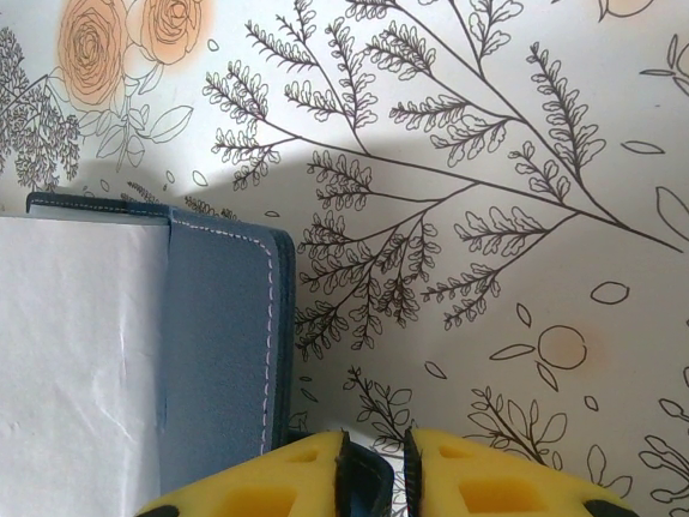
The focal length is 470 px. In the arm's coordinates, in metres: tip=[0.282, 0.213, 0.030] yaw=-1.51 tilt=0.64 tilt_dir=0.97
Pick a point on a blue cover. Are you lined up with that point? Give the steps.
Blue cover: pixel (219, 334)
Going straight down, the gripper lands at: (416, 421)
Offset right in the image ≈ -0.030 m
Offset up in the image ≈ 0.024 m
Image right, in the arm's axes = (cos(yaw), sin(yaw)) = (cos(-1.51), sin(-1.51)) = (0.061, -0.998)
Image up, in the arm's axes = (-sin(yaw), cos(yaw)) = (0.998, 0.061)
Move = offset right × image right + offset up × image up = -0.030 × (0.061, -0.998) + 0.024 × (0.998, 0.061) = (0.022, 0.031) m
Target = tip + move = (0.282, 0.213) + (0.022, 0.031) = (0.304, 0.244) m
Length of the move = √(0.022² + 0.031²) = 0.038 m
Lined up (within 0.02 m)? 0.038 ≥ 0.02, so no
